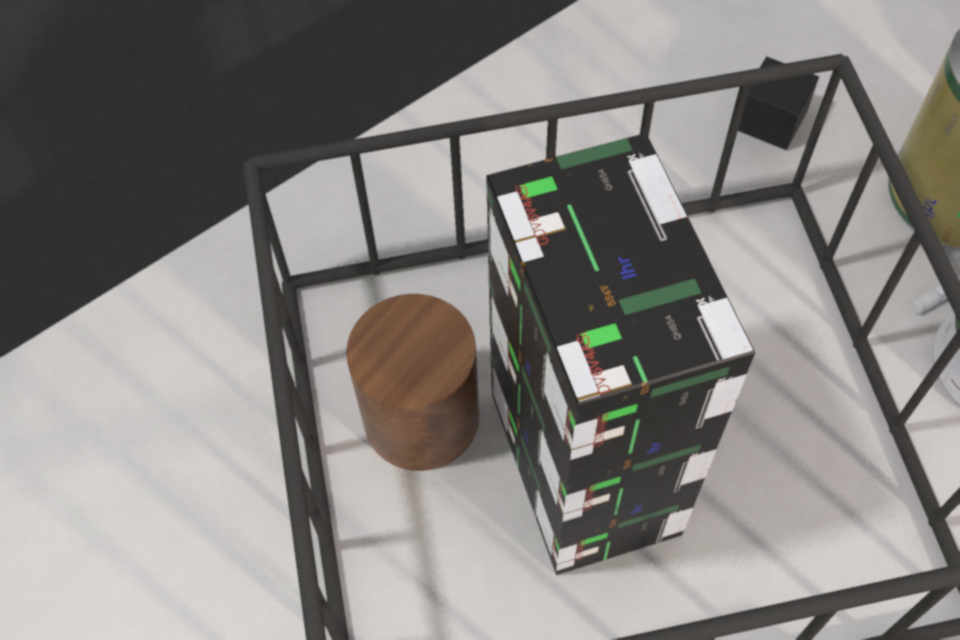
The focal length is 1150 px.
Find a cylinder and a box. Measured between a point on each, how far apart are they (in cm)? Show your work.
Cylinder: pixel (415, 380), depth ≈ 50.2 cm
Box: pixel (607, 348), depth ≈ 38.1 cm
Offset in the image plane ≈ 7.3 cm
Depth offset = 50.2 - 38.1 = 12.1 cm
Straight-line distance = sqrt(offset in the image plane^2 + depth offset^2) = sqrt(7.3^2 + 12.1^2) = 14.1 cm
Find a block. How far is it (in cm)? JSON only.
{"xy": [777, 107], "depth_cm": 62.6}
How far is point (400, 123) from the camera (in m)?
0.665
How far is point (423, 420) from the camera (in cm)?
50.8
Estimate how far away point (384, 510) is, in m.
0.548
